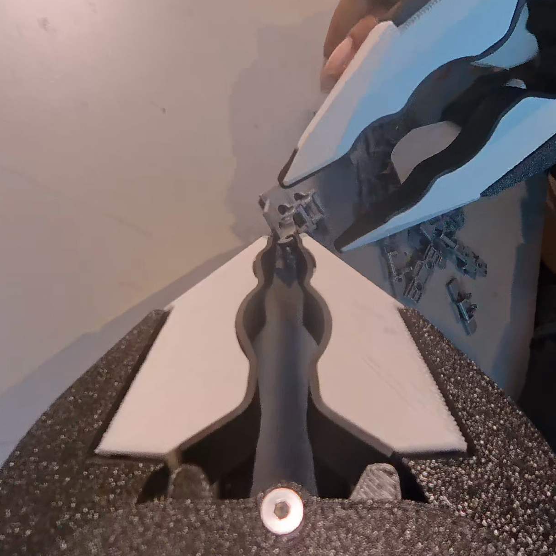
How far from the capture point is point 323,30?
0.673 feet

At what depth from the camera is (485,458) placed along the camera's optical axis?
0.202ft

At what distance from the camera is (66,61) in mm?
129

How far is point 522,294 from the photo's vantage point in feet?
0.960

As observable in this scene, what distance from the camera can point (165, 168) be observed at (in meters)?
0.143

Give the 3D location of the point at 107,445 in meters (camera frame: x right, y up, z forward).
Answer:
(-0.030, -0.029, 0.066)

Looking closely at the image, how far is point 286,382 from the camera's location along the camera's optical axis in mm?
158

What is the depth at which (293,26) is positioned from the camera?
7.58 inches

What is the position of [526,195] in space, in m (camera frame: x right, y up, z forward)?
(0.228, 0.076, 0.327)

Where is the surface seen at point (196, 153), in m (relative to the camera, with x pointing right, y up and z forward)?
(-0.032, 0.051, 0.151)

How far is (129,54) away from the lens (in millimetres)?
141

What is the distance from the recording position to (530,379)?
0.274m
